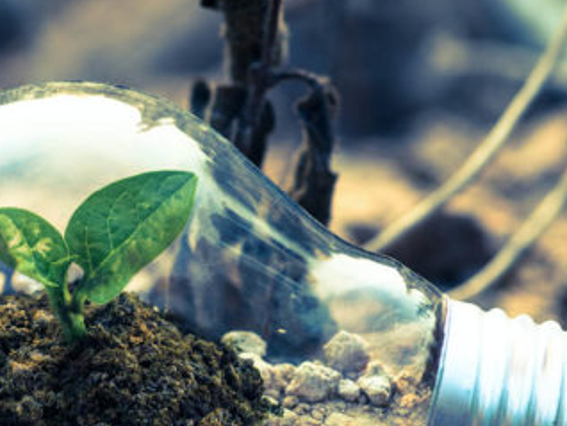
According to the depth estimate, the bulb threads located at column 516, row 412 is 19 cm from the camera.
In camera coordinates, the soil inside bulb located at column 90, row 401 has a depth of 18 cm.
